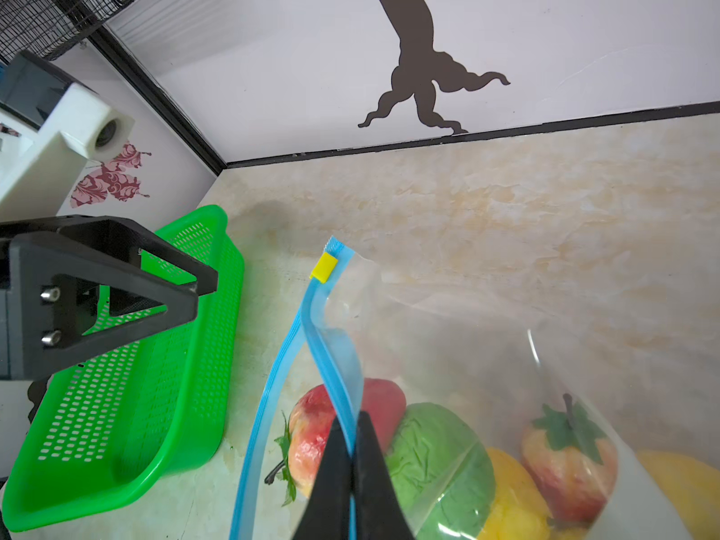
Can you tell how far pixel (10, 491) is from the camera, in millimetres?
Estimated at 335 millimetres.

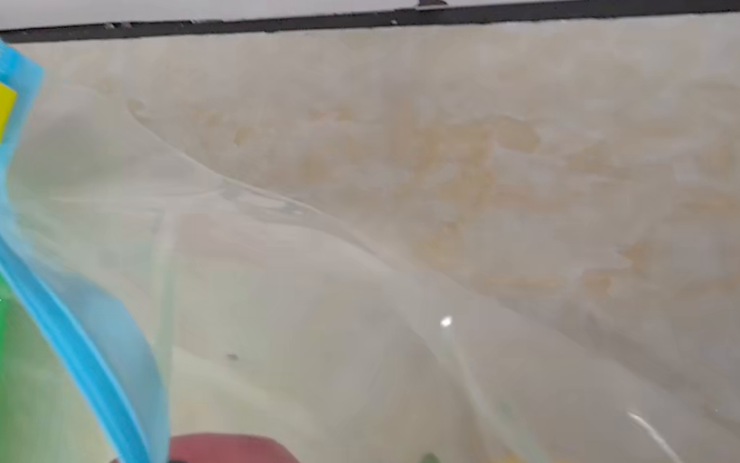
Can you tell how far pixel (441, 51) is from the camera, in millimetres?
Estimated at 512 millimetres.

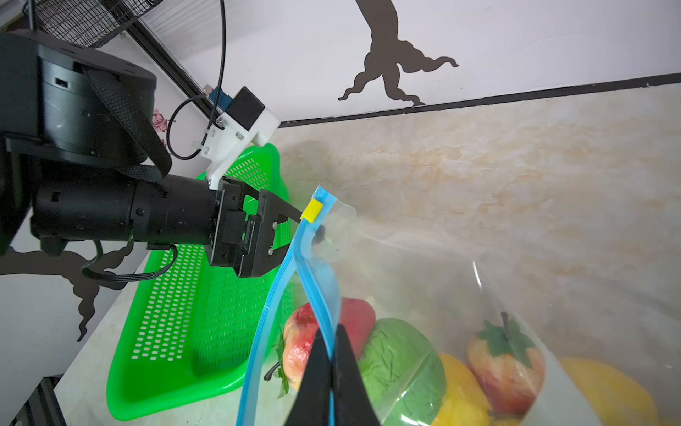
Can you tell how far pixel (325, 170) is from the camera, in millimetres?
Estimated at 495 millimetres.

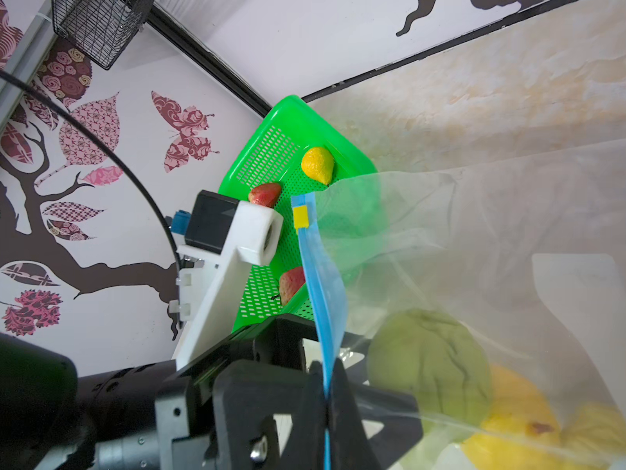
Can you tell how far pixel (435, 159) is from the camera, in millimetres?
Estimated at 326 millimetres.

